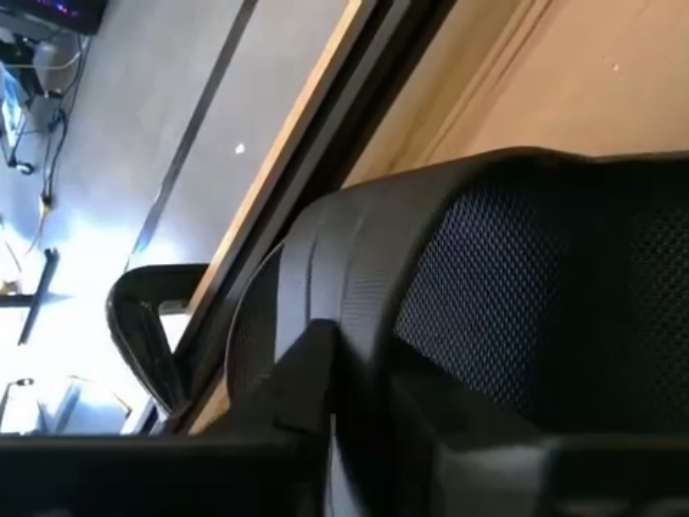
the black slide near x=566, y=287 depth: 12 cm
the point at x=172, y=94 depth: 175 cm
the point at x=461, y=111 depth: 16 cm
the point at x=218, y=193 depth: 157 cm
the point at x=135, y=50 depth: 193 cm
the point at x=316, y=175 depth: 18 cm
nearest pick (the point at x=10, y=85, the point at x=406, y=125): the point at x=406, y=125
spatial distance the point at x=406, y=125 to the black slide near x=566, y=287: 8 cm
